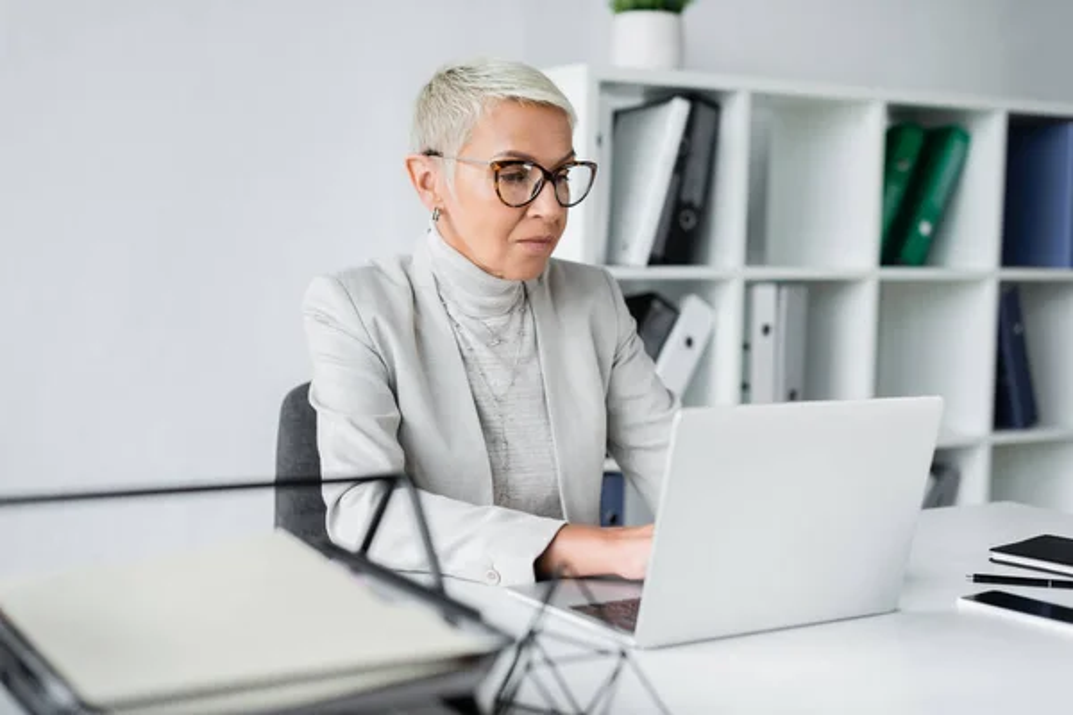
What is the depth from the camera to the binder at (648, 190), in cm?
267.0
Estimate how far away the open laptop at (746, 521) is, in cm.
115.3
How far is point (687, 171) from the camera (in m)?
2.689
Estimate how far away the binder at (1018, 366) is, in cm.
317.4
